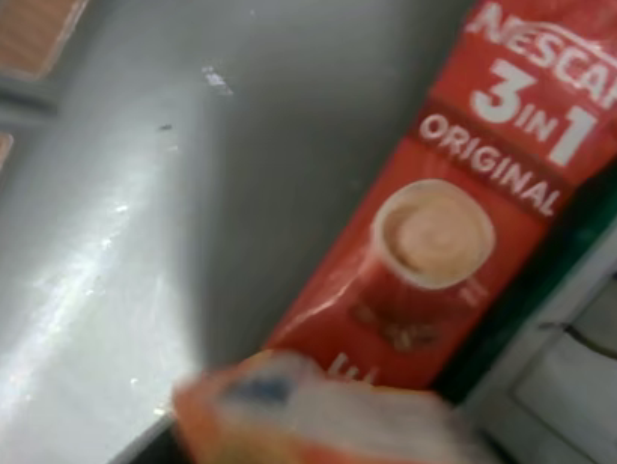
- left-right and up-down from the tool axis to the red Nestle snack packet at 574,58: 3.9 cm right, 6.7 cm up.
